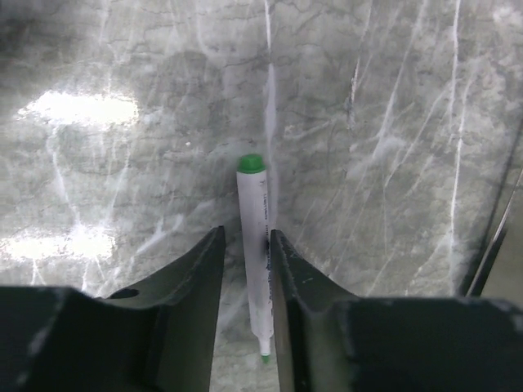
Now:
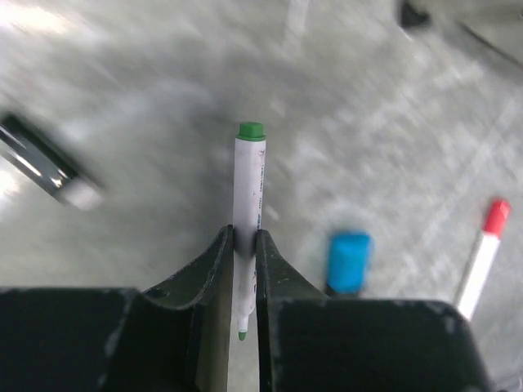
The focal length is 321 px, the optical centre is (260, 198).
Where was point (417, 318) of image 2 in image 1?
on the gripper
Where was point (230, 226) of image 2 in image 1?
on the gripper
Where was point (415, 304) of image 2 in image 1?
on the gripper
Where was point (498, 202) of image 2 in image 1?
out of view
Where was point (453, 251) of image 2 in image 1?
out of view
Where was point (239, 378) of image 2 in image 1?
out of view
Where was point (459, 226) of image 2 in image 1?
out of view
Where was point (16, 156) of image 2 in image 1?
out of view
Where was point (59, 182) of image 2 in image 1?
out of view
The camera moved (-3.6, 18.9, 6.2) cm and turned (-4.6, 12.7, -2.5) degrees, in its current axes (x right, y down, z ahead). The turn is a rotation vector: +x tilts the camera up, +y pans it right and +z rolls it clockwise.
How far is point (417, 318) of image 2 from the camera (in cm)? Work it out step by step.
Match in image 1: it moves with the camera, so can't triangulate
Estimated depth ~ 3.4 cm
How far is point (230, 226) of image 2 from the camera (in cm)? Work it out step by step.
Match in image 1: it moves with the camera, so can't triangulate
Estimated depth ~ 14.3 cm
